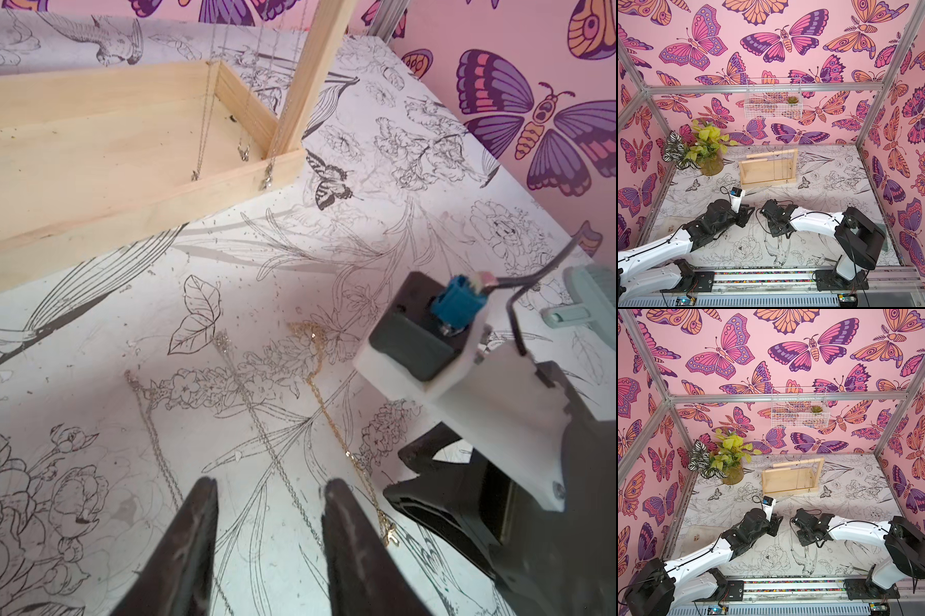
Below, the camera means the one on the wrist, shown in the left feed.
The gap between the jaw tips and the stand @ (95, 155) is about 317 millimeters.
